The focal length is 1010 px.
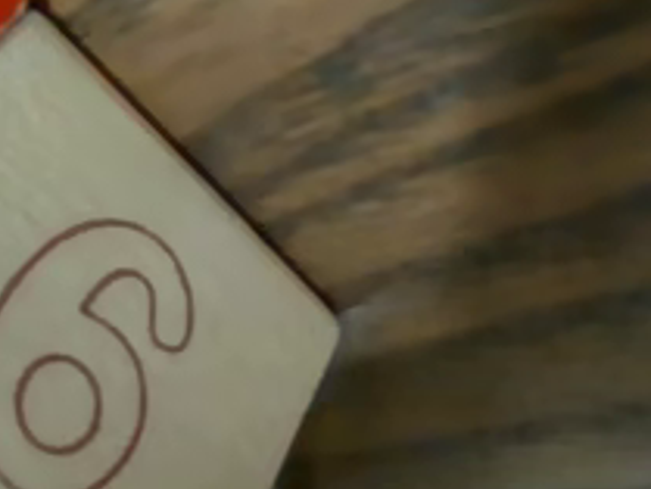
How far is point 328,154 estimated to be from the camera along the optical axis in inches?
2.49

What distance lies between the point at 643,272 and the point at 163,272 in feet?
0.095

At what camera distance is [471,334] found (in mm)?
71

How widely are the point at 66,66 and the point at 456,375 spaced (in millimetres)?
35

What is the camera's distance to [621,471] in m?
0.075

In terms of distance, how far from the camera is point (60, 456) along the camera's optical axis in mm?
57

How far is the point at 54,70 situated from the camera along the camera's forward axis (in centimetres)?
6.1

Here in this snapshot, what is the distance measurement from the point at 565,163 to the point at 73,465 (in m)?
0.032

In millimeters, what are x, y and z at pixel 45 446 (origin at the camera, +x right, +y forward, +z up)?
(-16, 57, -11)

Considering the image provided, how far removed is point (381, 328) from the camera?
0.242 ft

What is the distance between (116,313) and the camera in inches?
2.41

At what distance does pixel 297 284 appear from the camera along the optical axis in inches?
2.79

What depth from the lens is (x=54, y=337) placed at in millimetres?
58

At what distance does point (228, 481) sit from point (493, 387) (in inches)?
0.81

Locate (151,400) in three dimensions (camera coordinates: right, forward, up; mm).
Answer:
(-11, 62, -9)

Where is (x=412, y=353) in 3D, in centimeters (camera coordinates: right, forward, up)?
(0.6, 7.5, -0.8)
